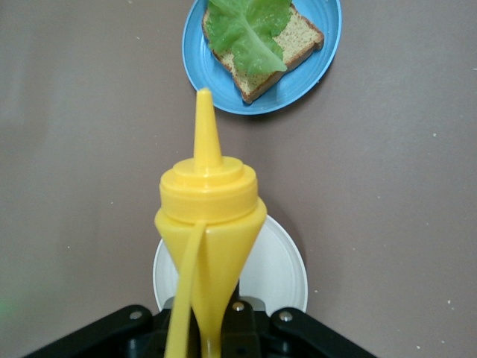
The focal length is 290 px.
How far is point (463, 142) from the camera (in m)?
0.300
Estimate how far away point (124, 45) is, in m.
0.434
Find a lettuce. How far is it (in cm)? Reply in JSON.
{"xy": [241, 26], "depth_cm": 32.3}
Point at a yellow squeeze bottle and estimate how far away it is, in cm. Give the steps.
Pixel: (211, 215)
Edge pixels: (155, 219), (257, 232)
Size in pixels = sqrt((257 - 155)^2 + (232 - 219)^2) = 103 px
Actual size: about 3.8 cm
Distance from the camera = focal length * actual size / size in pixels = 290 * 3.8 / 103 = 10.7 cm
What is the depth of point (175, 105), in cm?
40.4
